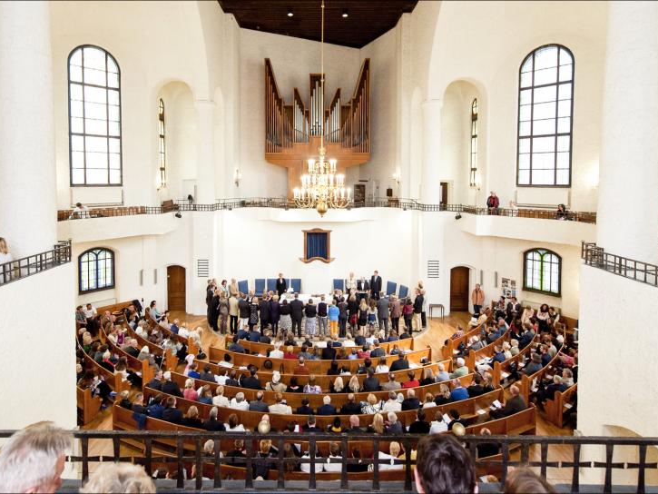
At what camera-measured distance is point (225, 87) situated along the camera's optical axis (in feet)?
65.6

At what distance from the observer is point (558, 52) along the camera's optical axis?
17361mm

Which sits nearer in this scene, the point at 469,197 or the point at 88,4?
the point at 88,4

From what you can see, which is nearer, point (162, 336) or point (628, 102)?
point (628, 102)

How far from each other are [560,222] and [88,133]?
15057mm

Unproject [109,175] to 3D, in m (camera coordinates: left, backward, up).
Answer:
(7.40, -17.80, 2.40)

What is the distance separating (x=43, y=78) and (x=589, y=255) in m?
9.42

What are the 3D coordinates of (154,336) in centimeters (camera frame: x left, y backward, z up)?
(458, -1390, -235)

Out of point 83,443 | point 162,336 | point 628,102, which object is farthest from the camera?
point 162,336

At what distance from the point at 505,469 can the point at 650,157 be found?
6600mm

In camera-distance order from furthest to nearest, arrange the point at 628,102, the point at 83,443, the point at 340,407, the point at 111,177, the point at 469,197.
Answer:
the point at 469,197 > the point at 111,177 > the point at 340,407 > the point at 628,102 > the point at 83,443

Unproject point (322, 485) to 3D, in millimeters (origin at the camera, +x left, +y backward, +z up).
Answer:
(46, -3808, -1713)

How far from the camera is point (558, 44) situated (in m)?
17.3

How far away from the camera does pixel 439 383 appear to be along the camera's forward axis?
10275mm

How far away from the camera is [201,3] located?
16.1 m

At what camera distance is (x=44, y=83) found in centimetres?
847

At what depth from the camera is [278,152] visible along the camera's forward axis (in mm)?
21241

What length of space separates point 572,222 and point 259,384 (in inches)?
418

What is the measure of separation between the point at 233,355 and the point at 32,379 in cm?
528

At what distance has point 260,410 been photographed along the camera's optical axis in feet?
29.5

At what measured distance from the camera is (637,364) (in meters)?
7.25

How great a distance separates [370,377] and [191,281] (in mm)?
11187
